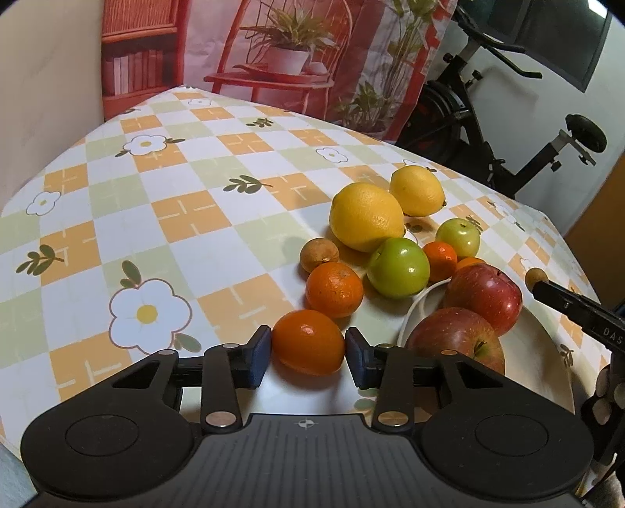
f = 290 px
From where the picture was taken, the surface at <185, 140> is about 316 millimeters away.
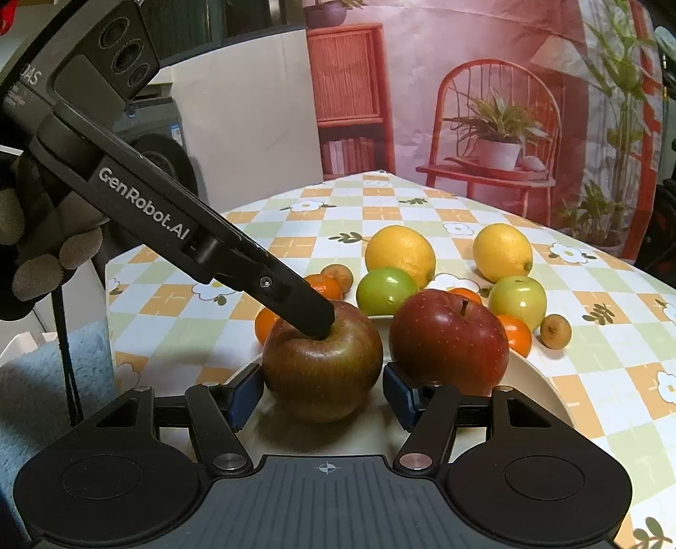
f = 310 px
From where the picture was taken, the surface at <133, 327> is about 270 millimeters away.
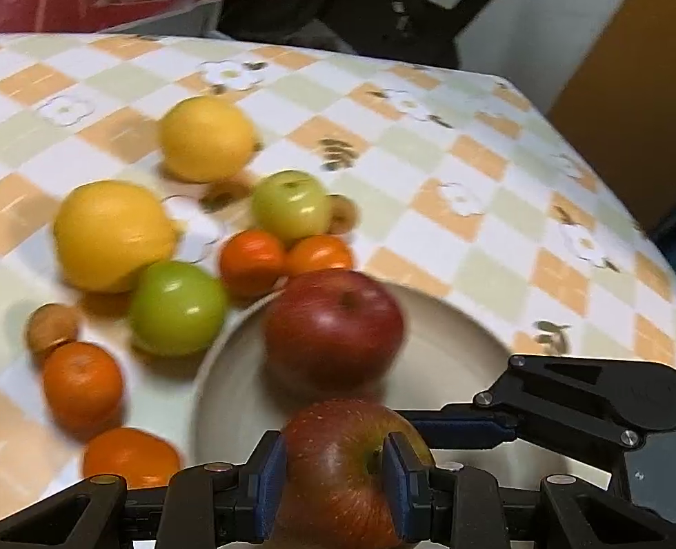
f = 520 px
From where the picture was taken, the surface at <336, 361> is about 218 millimeters away.
